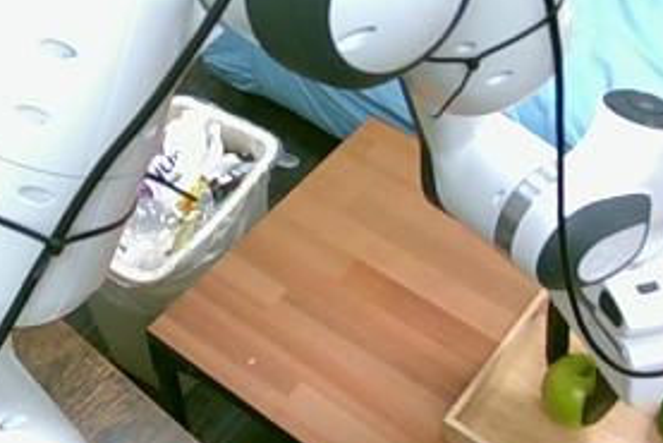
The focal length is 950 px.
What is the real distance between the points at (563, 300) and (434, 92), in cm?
40.7
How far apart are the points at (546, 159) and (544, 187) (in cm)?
3.2
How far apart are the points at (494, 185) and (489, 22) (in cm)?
25.1
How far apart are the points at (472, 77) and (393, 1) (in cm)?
17.0
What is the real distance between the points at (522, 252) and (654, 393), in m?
0.198
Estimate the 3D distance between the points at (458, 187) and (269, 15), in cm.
40.6
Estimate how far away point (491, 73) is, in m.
0.534
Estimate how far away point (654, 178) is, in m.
0.729
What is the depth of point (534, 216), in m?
0.706
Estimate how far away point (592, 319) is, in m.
0.850
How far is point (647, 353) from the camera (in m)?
0.777
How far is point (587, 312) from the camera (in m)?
0.857
